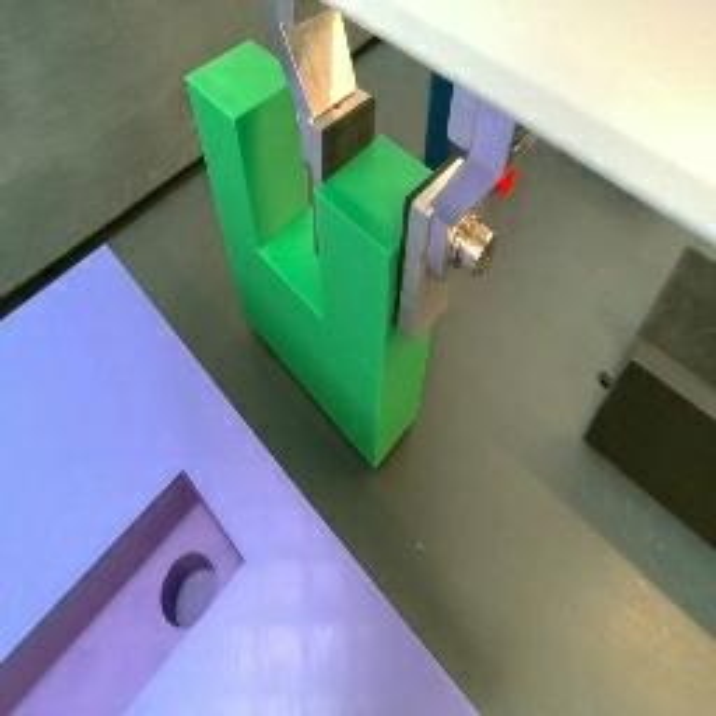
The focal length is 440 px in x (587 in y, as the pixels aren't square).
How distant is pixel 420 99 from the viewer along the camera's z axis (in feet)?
1.138

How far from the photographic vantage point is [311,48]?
0.422 ft

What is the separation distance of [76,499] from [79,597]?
0.076 feet

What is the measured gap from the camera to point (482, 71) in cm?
7.3

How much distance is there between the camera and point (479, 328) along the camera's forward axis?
23.9cm

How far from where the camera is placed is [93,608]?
14.1 cm

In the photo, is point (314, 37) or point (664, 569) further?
point (664, 569)

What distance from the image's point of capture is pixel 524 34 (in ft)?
0.219

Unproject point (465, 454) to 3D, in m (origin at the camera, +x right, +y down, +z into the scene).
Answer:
(0.054, 0.033, 0.205)

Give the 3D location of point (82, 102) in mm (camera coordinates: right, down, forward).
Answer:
(-164, -119, 265)

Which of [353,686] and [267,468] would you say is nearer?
[353,686]

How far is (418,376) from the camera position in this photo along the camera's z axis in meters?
0.194

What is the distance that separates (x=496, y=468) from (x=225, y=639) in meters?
0.132

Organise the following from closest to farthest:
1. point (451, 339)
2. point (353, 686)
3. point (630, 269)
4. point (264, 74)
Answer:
point (353, 686) < point (264, 74) < point (451, 339) < point (630, 269)

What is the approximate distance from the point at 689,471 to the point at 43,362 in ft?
0.841

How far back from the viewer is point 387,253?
0.127 meters

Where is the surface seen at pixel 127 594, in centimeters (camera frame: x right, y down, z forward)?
(-7.5, 5.9, 14.7)

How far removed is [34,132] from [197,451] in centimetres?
20.8

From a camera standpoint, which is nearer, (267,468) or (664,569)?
(267,468)

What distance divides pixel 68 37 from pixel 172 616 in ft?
0.857

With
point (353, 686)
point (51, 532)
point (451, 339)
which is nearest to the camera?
point (353, 686)

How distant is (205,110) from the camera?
6.64 inches

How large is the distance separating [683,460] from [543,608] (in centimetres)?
7.1
